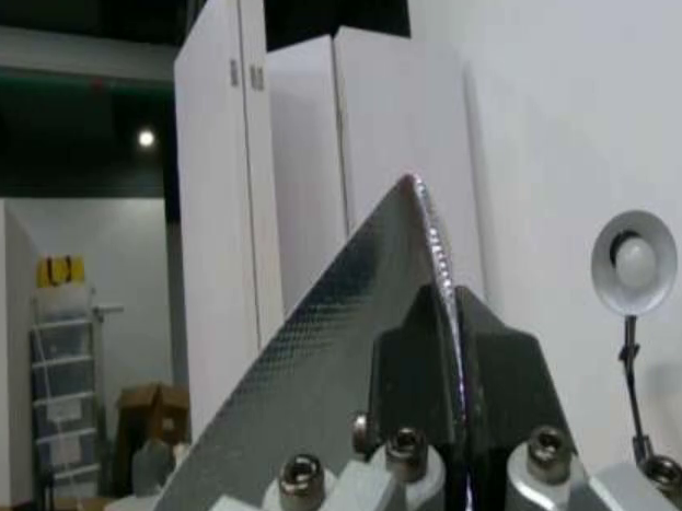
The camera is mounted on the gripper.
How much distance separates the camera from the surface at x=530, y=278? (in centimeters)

It's 139.6 cm away.

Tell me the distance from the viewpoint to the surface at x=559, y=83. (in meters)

1.285 m, roughly.

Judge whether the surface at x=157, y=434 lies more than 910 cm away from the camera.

No.

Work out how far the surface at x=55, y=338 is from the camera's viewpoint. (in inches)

Somewhere near 150.2 in.

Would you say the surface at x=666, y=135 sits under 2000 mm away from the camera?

Yes.

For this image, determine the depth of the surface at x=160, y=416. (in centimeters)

Close to 431.0 cm.

